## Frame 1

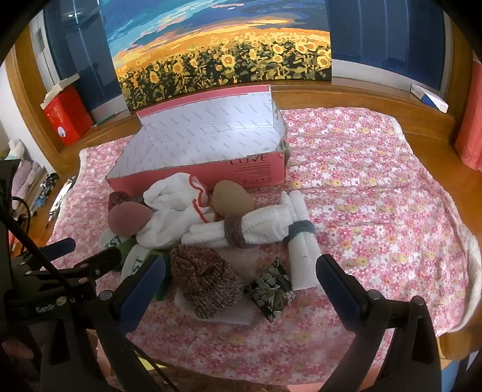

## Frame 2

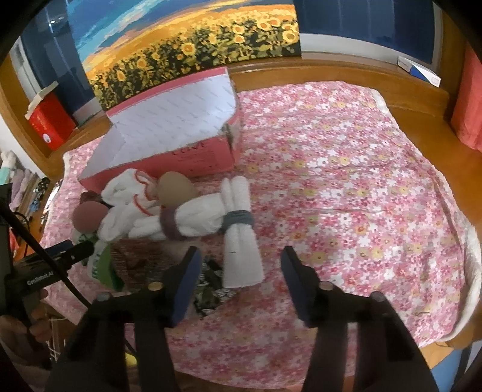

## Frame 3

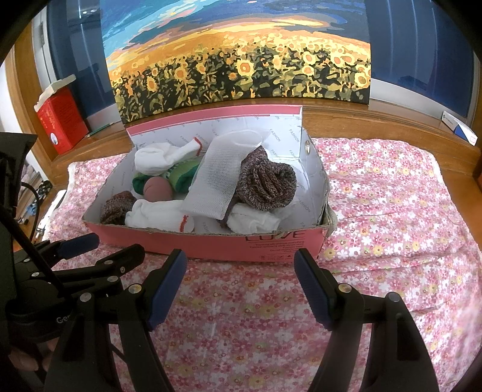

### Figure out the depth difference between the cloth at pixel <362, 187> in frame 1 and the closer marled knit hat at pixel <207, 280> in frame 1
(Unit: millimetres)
Approximately 92 millimetres.

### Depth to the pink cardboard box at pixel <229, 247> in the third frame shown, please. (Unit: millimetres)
It's about 145 millimetres away.

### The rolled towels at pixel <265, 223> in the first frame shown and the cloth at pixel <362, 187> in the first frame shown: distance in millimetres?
170 millimetres

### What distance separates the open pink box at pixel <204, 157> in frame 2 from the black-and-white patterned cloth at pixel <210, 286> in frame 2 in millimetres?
Around 134 millimetres.

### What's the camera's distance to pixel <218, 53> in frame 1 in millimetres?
Pixel <218, 53> in frame 1 sits about 283 millimetres away.

